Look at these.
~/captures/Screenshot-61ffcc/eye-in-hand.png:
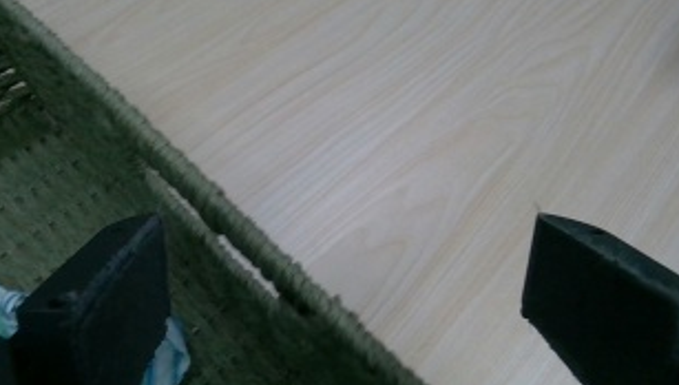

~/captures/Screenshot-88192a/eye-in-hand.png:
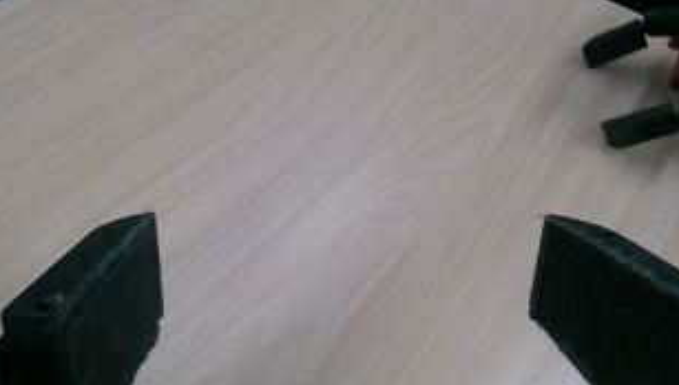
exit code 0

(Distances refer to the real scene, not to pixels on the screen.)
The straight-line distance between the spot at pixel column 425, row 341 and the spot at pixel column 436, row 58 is 23 cm.
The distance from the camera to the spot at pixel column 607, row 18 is 44 cm.
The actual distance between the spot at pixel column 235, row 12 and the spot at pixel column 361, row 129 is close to 16 cm.
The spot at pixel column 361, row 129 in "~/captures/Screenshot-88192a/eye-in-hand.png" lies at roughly 33 cm from the camera.
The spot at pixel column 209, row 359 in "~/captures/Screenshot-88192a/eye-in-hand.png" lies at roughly 23 cm from the camera.
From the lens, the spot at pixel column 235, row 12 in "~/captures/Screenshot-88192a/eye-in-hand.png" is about 39 cm away.
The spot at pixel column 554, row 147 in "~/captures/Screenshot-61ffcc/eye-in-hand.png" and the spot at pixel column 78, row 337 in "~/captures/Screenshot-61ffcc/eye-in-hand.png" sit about 32 cm from each other.
